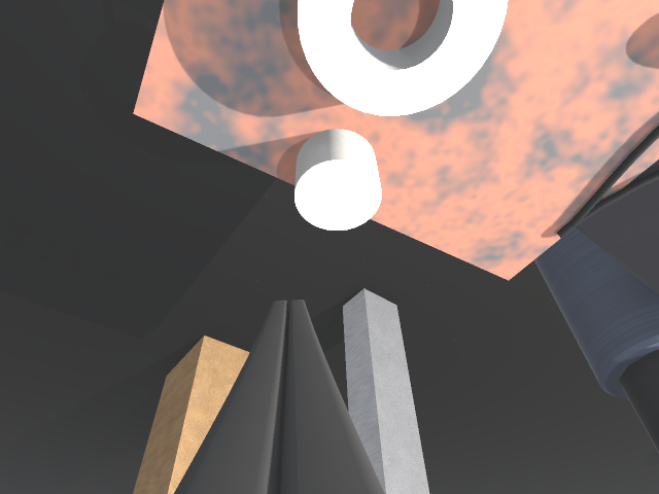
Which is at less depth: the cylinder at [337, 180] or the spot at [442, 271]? The cylinder at [337, 180]
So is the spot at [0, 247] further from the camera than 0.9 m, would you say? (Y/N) Y
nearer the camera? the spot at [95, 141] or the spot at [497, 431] The spot at [95, 141]
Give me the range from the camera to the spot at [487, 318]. 1.72 m
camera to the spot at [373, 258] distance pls 1.48 m
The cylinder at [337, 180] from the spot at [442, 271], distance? 1.42 m
